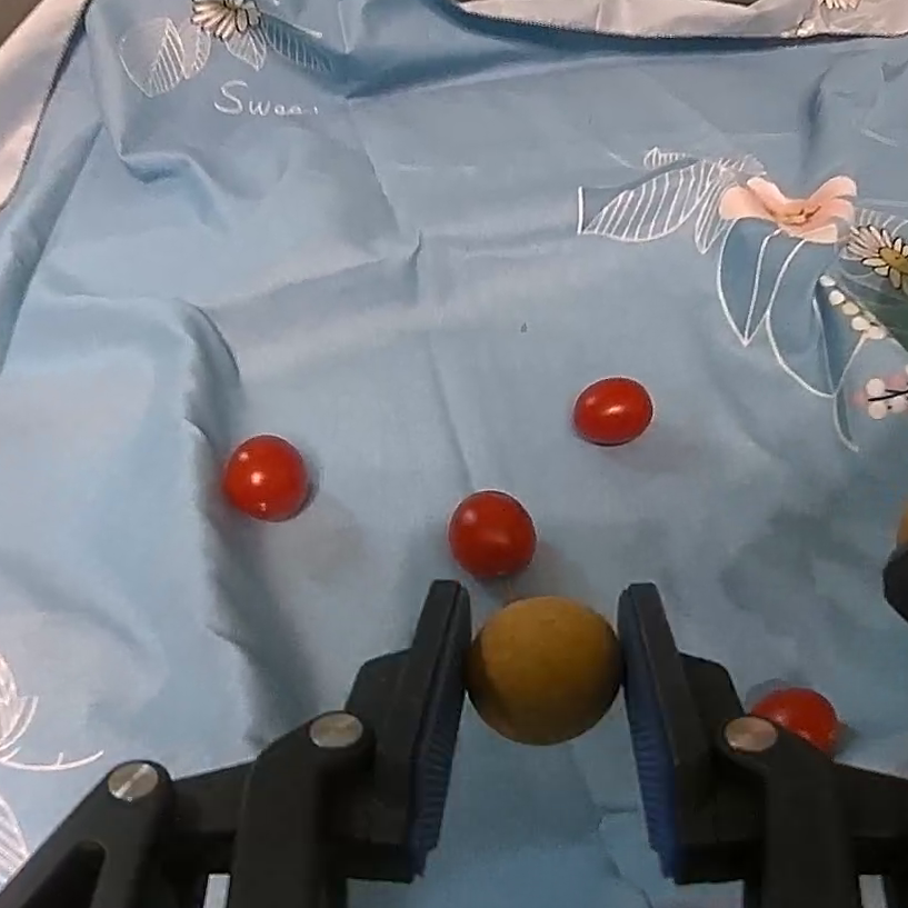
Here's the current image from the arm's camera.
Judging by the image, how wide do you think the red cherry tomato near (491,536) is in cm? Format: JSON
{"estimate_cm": 2.8}
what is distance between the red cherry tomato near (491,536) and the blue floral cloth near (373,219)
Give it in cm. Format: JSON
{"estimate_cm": 18.5}
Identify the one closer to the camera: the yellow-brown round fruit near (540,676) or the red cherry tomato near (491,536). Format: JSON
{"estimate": "yellow-brown round fruit"}
